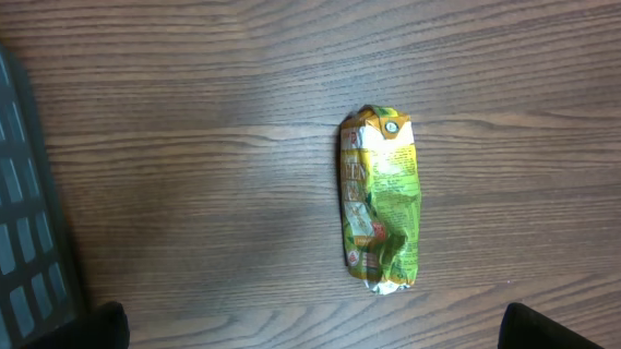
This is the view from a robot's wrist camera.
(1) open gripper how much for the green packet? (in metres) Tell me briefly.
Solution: I'd say 0.063 m.
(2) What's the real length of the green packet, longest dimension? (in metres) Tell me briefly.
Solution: I'd say 0.143 m.
